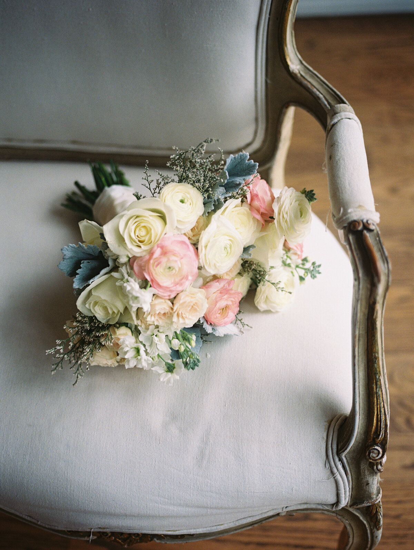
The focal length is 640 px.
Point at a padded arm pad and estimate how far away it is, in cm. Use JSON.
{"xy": [348, 169], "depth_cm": 69.2}
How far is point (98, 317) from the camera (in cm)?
67.4
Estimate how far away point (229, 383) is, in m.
0.749
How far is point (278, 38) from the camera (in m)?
0.853
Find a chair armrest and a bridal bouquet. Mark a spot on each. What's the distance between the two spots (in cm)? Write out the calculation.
Chair armrest: at (364, 306), depth ≈ 63.6 cm
Bridal bouquet: at (177, 261), depth ≈ 63.6 cm
Offset in the image plane ≈ 19.3 cm
Depth offset = 63.6 − 63.6 = 0.0 cm
Straight-line distance = √(offset in the image plane² + depth offset²) = √(19.3² + 0.0²) = 19.3 cm
